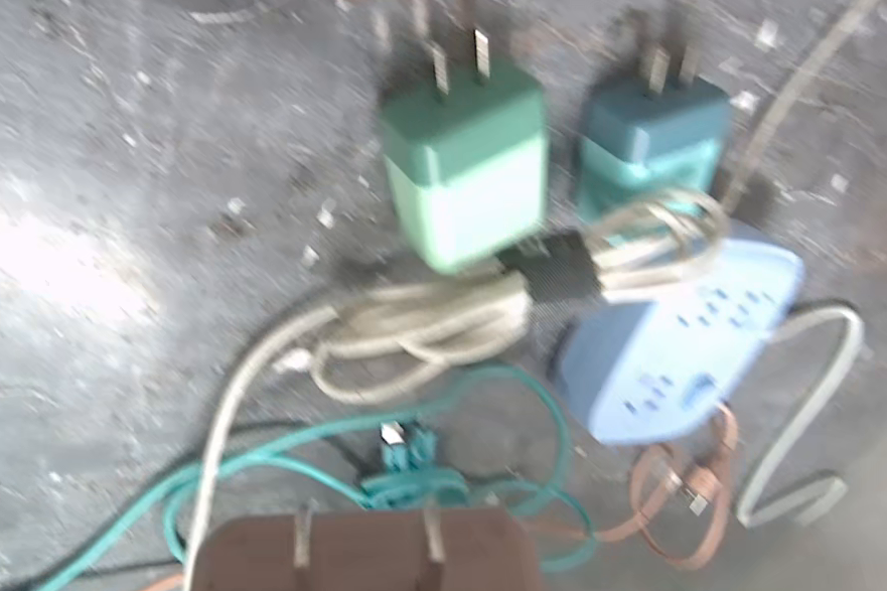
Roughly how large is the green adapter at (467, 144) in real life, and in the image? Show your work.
True span ≈ 5.0 cm
Edge pixels: (453, 71), (489, 255)
Span in the image = √((489 − 453)² + (255 − 71)²) = 187 px
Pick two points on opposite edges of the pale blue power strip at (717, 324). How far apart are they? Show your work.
True span ≈ 11.6 cm
Edge pixels: (575, 415), (802, 271)
Span in the image = √((802 − 575)² + (415 − 271)²) = 269 px
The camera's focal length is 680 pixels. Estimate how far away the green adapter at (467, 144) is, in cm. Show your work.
Depth = focal length × true span / span in the image = 680 × 5.0 / 187 = 18.2 cm
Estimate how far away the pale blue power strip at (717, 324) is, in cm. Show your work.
Depth = focal length × true span / span in the image = 680 × 11.6 / 269 = 29.3 cm
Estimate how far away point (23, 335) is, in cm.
17.6
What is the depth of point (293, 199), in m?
0.192
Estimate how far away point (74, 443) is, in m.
0.201
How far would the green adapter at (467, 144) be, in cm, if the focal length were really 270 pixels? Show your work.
Depth = focal length × true span / span in the image = 270 × 5.0 / 187 = 7.2 cm
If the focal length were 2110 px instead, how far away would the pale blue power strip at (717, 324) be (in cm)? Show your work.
Depth = focal length × true span / span in the image = 2110 × 11.6 / 269 = 91.0 cm
